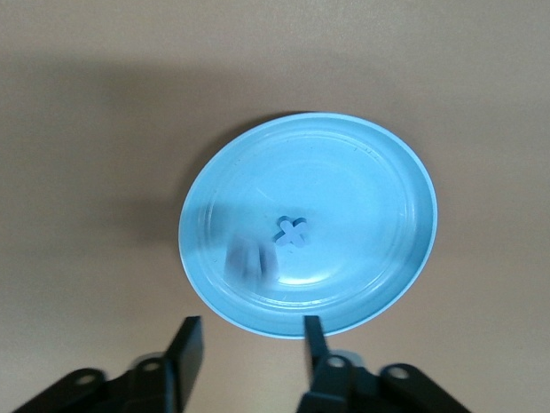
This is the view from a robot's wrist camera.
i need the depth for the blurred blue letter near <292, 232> 0.270 m
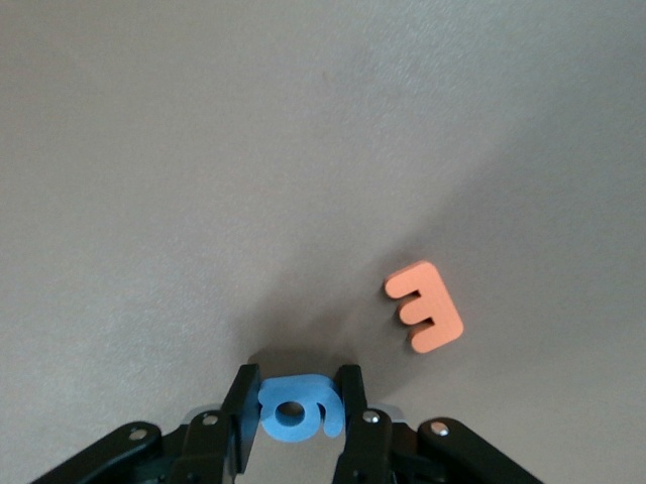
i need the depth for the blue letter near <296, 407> 0.159 m
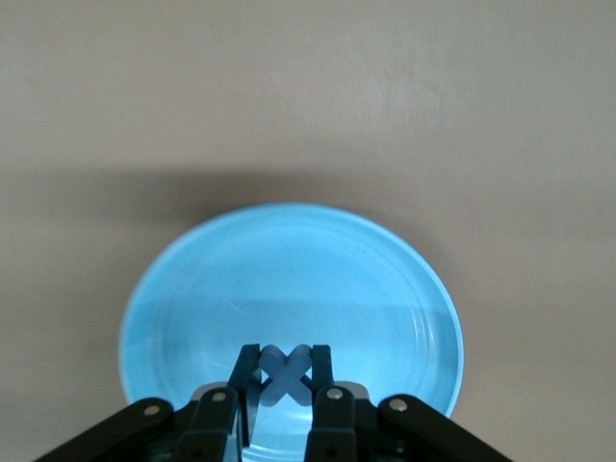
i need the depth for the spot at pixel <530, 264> 0.224 m
